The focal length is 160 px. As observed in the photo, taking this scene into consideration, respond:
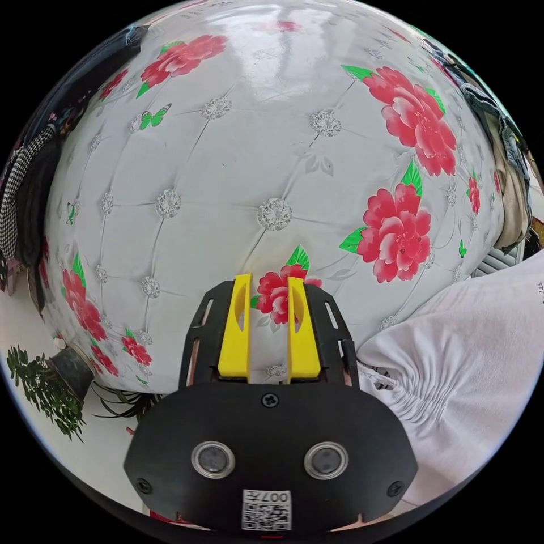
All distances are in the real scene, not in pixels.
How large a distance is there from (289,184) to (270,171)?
0.027 m

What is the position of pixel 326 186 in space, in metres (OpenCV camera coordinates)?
(0.062, -0.107, 0.165)

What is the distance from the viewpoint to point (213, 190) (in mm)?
165

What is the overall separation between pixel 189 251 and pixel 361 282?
0.243 metres

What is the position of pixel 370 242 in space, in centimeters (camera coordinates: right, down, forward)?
(13.1, -4.5, 19.1)

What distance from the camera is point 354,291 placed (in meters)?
0.215

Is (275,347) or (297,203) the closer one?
(297,203)

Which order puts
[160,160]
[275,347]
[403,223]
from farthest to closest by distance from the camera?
[275,347] → [403,223] → [160,160]

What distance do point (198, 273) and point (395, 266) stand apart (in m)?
0.289

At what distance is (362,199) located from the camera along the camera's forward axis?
170 millimetres

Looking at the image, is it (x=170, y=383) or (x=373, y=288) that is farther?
(x=170, y=383)

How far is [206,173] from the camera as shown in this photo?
15.6cm

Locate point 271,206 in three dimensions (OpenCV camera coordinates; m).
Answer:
(-0.003, -0.081, 0.174)

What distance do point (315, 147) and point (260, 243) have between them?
0.448 feet

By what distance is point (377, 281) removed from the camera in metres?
0.210

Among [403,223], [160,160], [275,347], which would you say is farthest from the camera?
[275,347]

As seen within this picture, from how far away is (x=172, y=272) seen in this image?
200mm

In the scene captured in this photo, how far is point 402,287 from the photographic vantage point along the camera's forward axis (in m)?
0.214

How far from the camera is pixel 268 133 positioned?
14.1cm

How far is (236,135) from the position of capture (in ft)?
0.459

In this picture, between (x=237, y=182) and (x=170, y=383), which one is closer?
(x=237, y=182)

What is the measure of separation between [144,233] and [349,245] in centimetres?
28.5

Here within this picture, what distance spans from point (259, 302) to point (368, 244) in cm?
17.1
